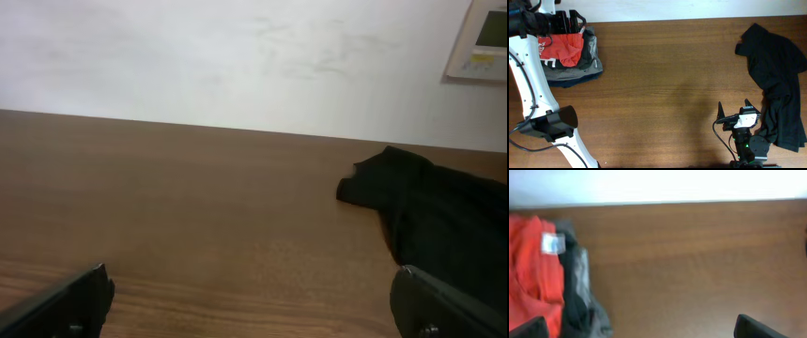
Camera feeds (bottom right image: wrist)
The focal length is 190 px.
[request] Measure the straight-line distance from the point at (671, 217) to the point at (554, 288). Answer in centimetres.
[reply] 34.7
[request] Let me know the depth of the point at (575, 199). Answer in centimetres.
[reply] 42.5
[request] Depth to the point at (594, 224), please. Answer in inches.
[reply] 17.6
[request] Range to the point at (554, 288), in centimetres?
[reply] 28.1
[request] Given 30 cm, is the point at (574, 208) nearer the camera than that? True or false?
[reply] false
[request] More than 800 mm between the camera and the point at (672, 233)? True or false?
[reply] false
